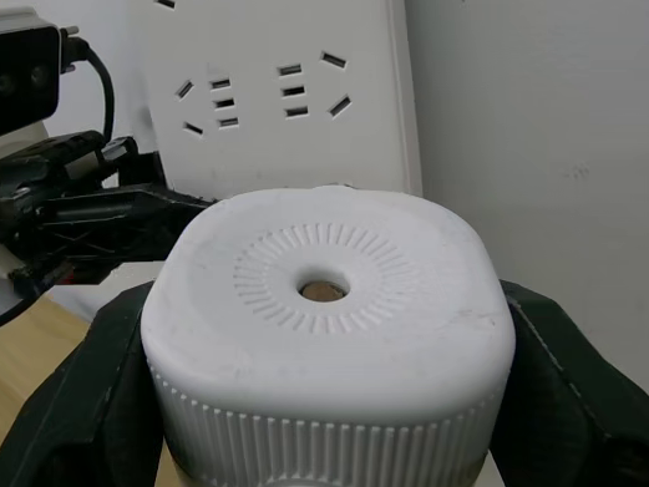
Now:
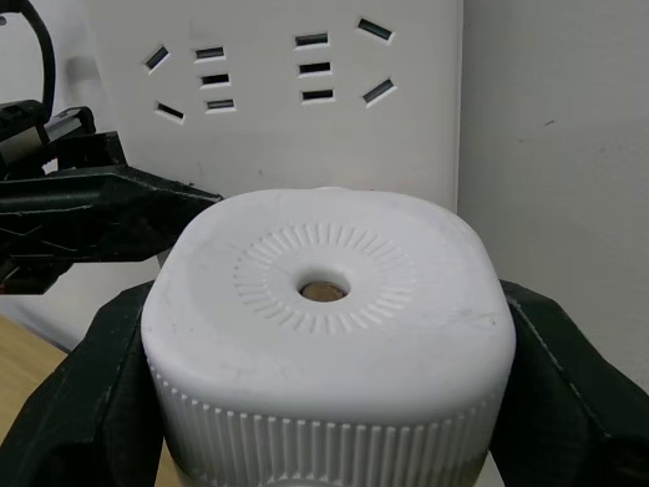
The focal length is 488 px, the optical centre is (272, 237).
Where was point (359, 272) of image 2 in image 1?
moved
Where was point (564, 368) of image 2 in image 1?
on the gripper
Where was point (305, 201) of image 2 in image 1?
moved
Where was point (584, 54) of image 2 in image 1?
[508, 94]
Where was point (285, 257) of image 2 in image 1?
moved
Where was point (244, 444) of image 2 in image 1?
on the gripper
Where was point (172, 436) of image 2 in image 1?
on the gripper
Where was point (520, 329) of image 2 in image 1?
on the gripper
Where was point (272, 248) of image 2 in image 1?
moved
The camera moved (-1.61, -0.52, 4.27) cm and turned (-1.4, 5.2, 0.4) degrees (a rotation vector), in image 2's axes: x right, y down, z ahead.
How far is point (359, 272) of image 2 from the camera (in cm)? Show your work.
In image 1: it moved, so can't triangulate
Depth ≈ 8.1 cm
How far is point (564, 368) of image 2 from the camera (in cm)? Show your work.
In image 1: it moves with the camera, so can't triangulate
Depth ≈ 6.4 cm
